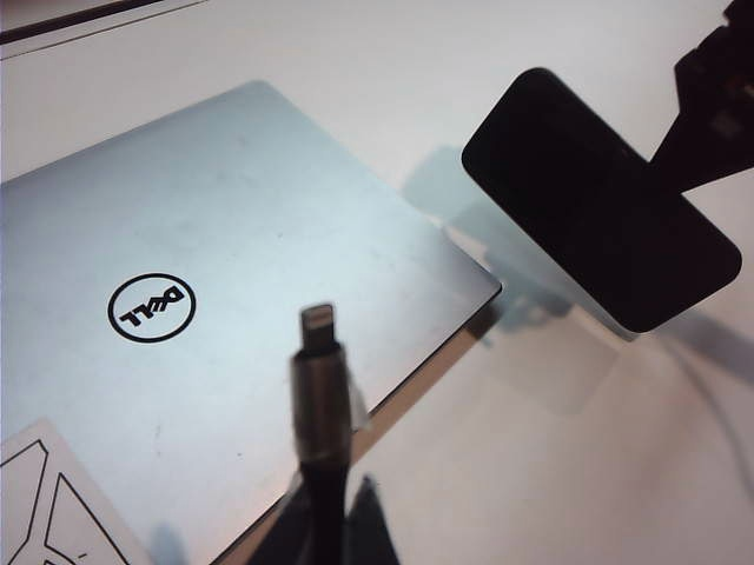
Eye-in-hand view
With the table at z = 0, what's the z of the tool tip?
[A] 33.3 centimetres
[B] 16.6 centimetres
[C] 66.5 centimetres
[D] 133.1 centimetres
[B]
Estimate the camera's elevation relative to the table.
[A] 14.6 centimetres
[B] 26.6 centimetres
[B]
